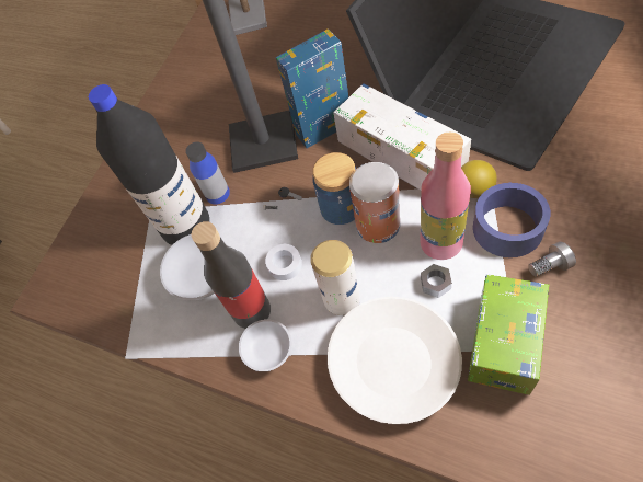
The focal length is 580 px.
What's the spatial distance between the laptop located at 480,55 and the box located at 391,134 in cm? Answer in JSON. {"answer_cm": 26.5}
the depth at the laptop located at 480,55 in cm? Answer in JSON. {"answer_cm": 102.3}
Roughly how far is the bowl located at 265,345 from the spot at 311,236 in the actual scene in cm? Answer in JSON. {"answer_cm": 19.0}
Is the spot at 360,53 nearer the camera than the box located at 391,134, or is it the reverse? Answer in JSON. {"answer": "box located at 391,134"}
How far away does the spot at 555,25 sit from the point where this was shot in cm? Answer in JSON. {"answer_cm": 103.3}
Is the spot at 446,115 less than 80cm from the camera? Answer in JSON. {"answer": false}
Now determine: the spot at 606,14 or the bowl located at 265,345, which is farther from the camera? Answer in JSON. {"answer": "spot at 606,14"}
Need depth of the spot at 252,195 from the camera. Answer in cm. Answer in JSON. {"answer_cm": 96.1}
